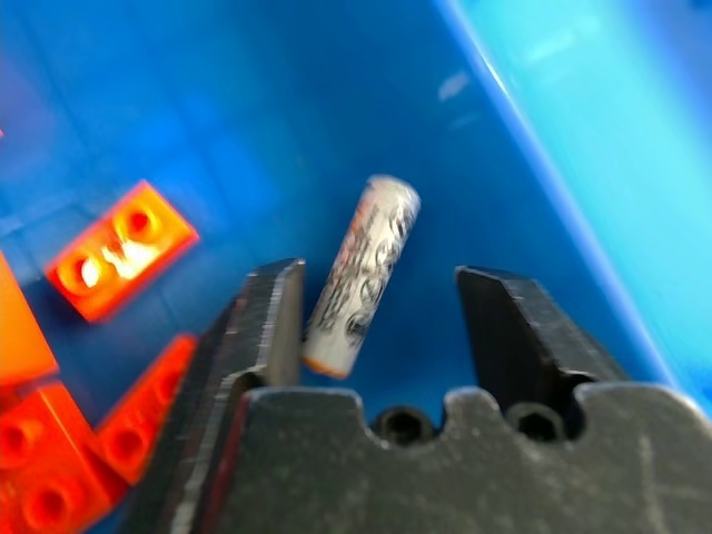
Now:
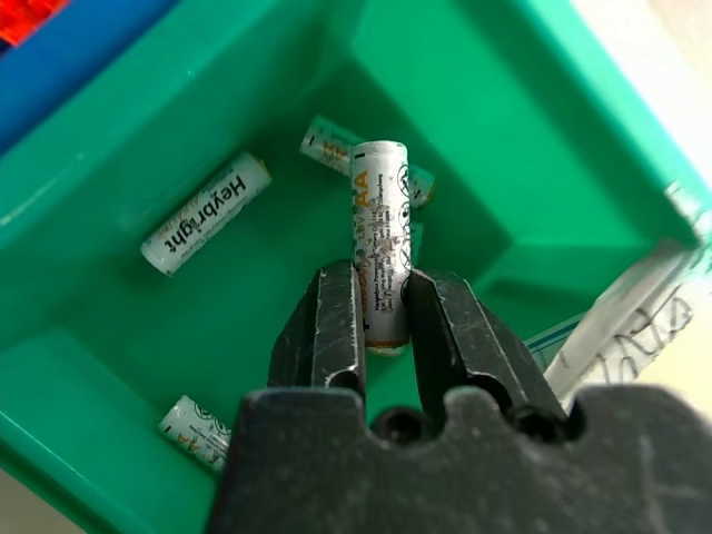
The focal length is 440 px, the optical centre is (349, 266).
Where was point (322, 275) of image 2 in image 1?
on the gripper
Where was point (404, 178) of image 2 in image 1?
moved
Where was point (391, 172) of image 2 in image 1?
moved
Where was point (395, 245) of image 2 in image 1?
moved
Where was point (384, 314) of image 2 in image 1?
moved
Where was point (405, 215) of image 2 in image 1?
moved
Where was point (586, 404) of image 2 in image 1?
on the gripper
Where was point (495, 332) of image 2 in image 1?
on the gripper
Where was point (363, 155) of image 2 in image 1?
moved
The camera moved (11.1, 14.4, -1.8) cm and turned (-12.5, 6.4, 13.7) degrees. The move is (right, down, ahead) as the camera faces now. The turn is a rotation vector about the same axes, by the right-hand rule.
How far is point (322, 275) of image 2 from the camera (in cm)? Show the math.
In image 1: it moves with the camera, so can't triangulate
Estimated depth ~ 9.9 cm
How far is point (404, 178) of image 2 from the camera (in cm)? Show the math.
In image 1: it moved, so can't triangulate
Estimated depth ~ 11.1 cm
